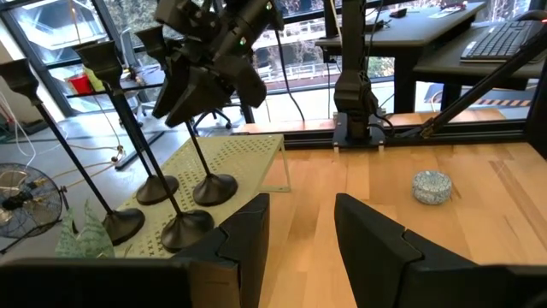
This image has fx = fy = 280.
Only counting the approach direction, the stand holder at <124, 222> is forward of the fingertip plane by 9.0 in.
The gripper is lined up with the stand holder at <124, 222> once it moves 8.7 in to the left and 6.3 in down.
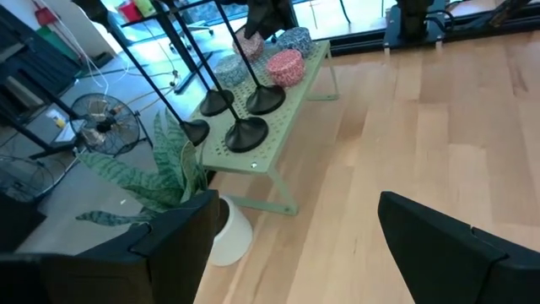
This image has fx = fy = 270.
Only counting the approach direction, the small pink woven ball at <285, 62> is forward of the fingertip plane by 14.6 in.
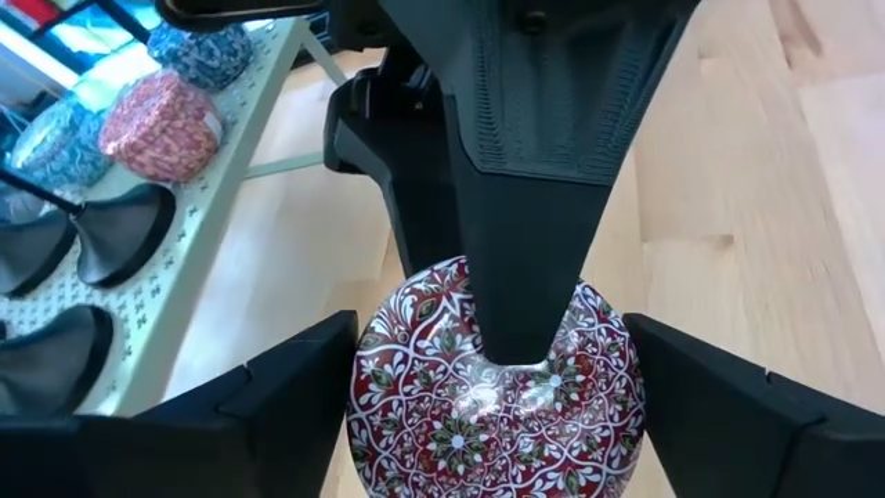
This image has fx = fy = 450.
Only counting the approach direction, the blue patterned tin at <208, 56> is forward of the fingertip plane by 8.4 in.
